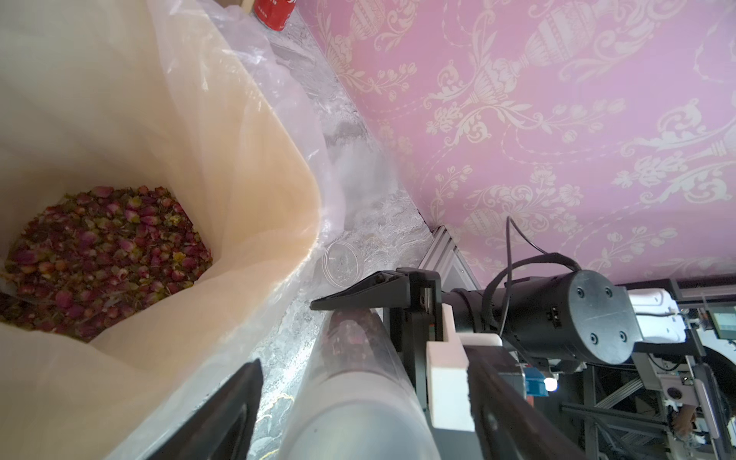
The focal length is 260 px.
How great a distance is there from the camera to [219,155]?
0.636ft

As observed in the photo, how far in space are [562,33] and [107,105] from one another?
64.1 centimetres

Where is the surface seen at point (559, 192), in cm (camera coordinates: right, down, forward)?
(43.0, -7.0, 57.1)

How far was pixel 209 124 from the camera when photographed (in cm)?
18.1

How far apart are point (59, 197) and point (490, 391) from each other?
0.399m

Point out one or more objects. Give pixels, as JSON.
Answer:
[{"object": "clear jar", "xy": [357, 377]}]

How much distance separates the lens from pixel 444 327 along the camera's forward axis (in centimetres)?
18.4

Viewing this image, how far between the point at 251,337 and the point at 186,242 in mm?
253

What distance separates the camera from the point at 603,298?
0.184 metres

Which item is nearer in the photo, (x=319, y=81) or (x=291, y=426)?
(x=291, y=426)

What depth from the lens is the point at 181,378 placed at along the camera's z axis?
0.103 m

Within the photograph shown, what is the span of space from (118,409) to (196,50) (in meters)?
0.173

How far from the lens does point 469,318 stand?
230 mm

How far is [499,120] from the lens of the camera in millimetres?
562

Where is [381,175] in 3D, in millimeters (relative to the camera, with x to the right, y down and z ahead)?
(40, -118, 646)

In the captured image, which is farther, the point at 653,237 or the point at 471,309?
the point at 653,237

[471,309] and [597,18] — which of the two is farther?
[597,18]

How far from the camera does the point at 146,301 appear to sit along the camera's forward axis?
278mm
